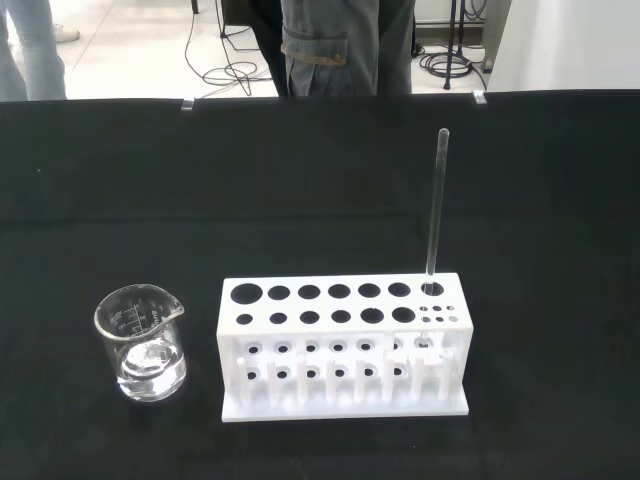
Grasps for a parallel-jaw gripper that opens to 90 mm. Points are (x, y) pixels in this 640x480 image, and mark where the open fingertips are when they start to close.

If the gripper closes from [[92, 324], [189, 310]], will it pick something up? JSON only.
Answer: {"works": true}

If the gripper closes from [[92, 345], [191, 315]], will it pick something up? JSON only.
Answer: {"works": true}

